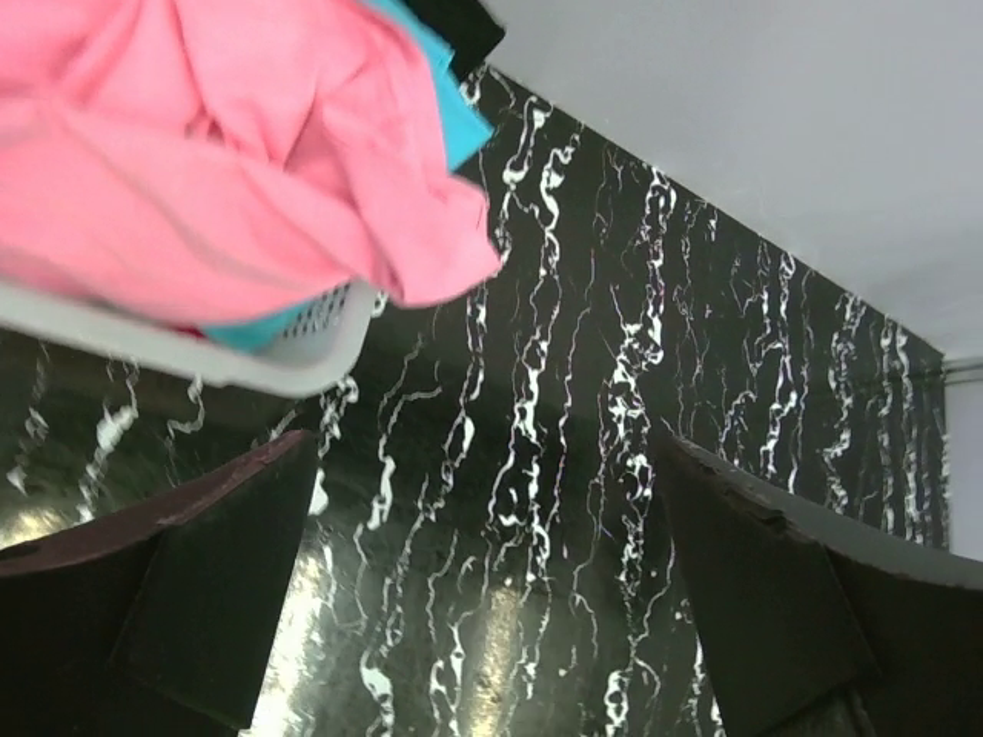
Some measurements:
By how much should the gripper move forward to bring its tips level with the pink cloth at (217,161)? [centimeters]
=> 17.6 cm.
What is the lateral distance, with direction, from the gripper tips to the pink cloth at (217,161)? [centimeters]
=> Looks like 13.0 cm left.
